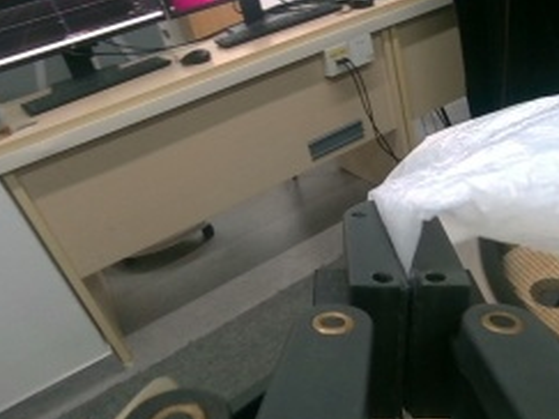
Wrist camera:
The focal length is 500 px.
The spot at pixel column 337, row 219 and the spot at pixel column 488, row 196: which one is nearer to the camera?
The spot at pixel column 488, row 196 is closer to the camera.
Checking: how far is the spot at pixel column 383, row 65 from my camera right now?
1.62 metres or so.
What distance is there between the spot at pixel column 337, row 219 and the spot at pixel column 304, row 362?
Approximately 1.89 metres.
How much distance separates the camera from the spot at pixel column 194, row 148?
It's about 1.47 metres away.
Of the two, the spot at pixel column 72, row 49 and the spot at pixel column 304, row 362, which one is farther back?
The spot at pixel column 72, row 49 is the farther one.
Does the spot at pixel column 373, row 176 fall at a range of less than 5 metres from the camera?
yes
